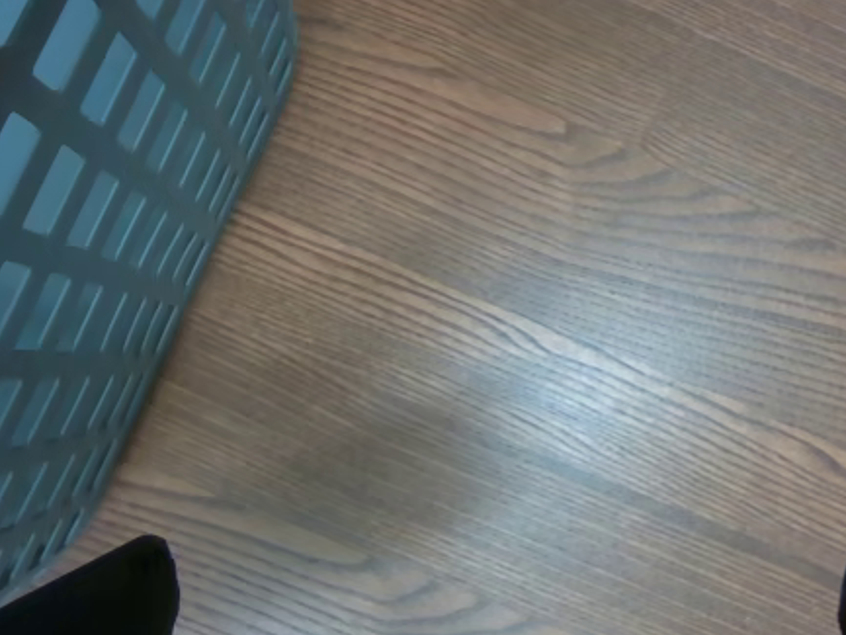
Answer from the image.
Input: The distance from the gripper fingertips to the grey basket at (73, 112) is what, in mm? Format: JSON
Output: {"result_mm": 175}
